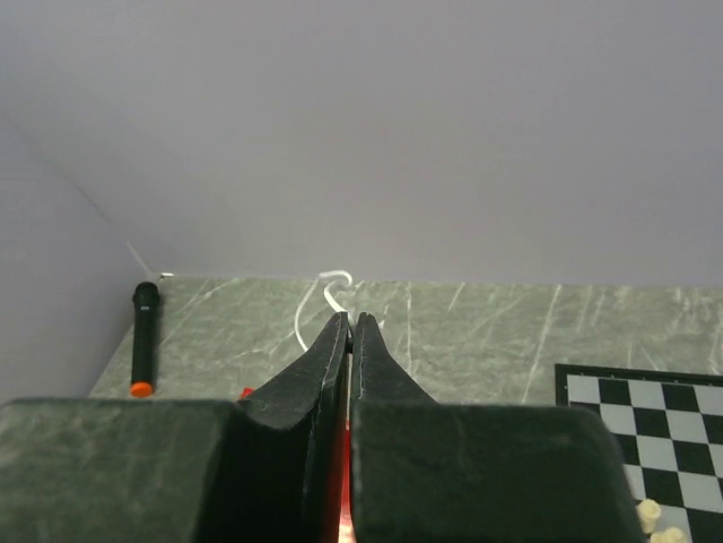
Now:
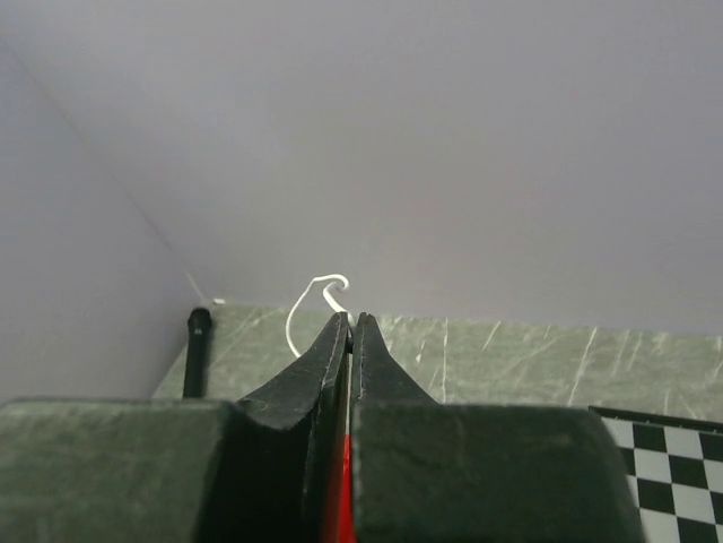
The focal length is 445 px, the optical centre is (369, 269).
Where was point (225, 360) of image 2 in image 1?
[176, 337]
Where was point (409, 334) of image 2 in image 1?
[371, 300]
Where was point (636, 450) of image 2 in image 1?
[602, 405]
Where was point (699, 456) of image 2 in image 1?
[662, 407]
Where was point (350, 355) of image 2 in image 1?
on the gripper
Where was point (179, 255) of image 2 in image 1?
[117, 226]
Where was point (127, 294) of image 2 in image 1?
[59, 271]
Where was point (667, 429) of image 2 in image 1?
[630, 382]
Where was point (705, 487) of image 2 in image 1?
[668, 436]
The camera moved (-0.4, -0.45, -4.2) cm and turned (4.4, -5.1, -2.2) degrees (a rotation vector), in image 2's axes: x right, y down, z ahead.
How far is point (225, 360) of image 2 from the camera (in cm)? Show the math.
In image 1: (176, 337)
Lens distortion: small
With the camera's turn undone = (176, 337) rotated by (-4.4, 5.1, 2.2) degrees = (216, 363)
Disparity in x = 216 - 225 = -9 px, too small to triangulate
Estimated depth ≈ 88.3 cm
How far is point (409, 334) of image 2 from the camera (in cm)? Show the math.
In image 1: (371, 300)
Lens distortion: small
With the camera's turn undone = (371, 300) rotated by (-4.4, 5.1, 2.2) degrees = (409, 336)
Disparity in y = 336 - 334 = 2 px, too small to triangulate
Estimated depth ≈ 80.2 cm
